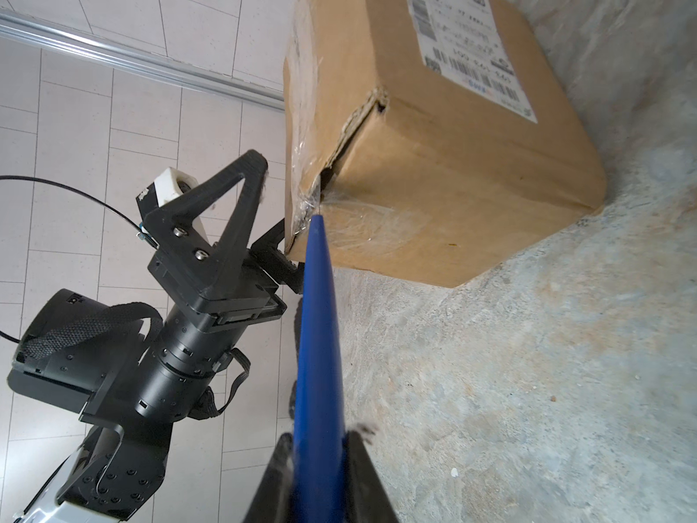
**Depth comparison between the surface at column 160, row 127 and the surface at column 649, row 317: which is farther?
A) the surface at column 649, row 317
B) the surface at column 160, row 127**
B

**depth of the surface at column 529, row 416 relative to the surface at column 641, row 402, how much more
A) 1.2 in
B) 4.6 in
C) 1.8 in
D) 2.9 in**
C

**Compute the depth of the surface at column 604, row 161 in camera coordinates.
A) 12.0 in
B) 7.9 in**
B

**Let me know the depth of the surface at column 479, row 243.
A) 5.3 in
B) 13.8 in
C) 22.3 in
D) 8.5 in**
D

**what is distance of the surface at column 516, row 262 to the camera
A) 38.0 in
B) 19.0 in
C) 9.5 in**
C

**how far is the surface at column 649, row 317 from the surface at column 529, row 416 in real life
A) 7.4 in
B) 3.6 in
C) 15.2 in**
B

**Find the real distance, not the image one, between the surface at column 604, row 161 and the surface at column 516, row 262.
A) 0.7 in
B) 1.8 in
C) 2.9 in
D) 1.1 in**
C

